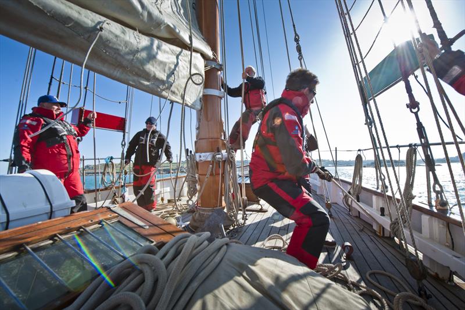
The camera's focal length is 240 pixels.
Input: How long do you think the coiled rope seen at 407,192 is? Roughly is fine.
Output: Around 0.9 m, longest side.
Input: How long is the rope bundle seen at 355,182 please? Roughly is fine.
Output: I'd guess 0.8 m.
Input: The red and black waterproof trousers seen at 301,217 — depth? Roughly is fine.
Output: 1.9 m or so.
